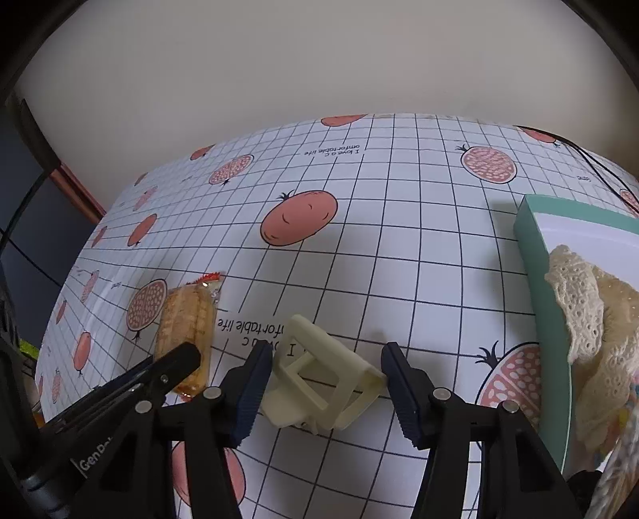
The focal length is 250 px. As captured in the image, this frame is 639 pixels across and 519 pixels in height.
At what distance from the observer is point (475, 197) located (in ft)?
0.546

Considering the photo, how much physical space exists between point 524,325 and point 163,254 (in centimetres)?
34.2

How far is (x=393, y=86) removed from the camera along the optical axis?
0.261 m

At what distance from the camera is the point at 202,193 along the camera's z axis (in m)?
0.292

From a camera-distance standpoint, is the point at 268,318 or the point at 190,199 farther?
the point at 190,199

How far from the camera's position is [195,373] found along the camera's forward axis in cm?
13.8

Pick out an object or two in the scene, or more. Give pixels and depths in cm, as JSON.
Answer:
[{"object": "plain beige wall", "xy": [319, 72], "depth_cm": 27.3}, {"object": "cream plastic clip", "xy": [323, 383], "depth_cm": 12.9}]

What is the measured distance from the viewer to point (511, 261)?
13.1 cm

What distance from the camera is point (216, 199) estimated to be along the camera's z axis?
269 mm

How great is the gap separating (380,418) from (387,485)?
0.127 ft

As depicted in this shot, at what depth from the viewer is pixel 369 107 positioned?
0.957 feet

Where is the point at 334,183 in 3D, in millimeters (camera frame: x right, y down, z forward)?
(10, -92, 218)

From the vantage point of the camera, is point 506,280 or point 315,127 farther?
point 315,127

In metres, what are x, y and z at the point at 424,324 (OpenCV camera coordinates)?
(0.057, 0.024, 0.130)

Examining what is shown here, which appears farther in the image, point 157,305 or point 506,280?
point 157,305

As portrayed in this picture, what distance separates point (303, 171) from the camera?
24.2 centimetres

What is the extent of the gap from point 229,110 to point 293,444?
0.510 m

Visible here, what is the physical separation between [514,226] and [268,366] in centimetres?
18.7
